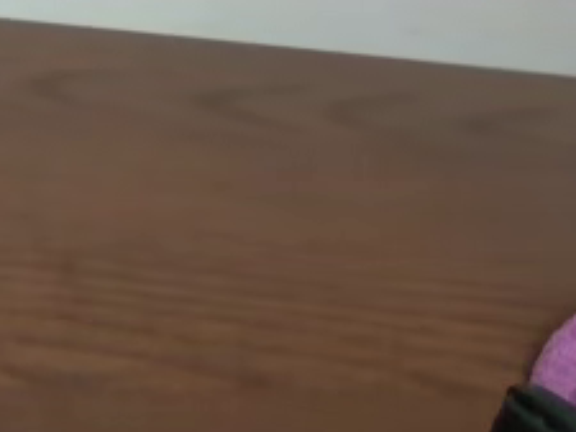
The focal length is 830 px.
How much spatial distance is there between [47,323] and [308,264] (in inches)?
5.62

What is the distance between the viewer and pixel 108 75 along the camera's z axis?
21.80 inches

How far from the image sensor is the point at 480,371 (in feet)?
1.33

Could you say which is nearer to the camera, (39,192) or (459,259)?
(39,192)

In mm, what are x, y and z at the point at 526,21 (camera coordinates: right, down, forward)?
(194, -166, 746)

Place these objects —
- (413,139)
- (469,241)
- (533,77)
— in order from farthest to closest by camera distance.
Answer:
(533,77) → (413,139) → (469,241)

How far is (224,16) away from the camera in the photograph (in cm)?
66.4

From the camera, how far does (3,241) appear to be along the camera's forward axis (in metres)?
0.38

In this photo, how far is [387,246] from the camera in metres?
0.47

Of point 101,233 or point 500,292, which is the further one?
point 500,292

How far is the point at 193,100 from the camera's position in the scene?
0.55 metres

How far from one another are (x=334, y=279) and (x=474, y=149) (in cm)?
21.0

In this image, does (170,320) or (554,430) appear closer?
(554,430)

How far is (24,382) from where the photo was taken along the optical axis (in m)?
0.32

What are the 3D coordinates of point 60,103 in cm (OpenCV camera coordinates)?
(-14.2, -7.0, 50.2)

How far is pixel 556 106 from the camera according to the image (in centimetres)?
70.5

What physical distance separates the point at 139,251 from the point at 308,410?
11.1 centimetres

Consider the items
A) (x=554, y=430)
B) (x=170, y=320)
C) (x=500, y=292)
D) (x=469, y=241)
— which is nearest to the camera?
(x=554, y=430)

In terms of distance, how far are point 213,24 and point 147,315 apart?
0.36 meters

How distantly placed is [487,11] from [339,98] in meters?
0.19

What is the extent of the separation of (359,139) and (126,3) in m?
0.22

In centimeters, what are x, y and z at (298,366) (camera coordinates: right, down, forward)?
(0.2, 6.4, 37.3)

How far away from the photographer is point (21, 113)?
48.1 centimetres
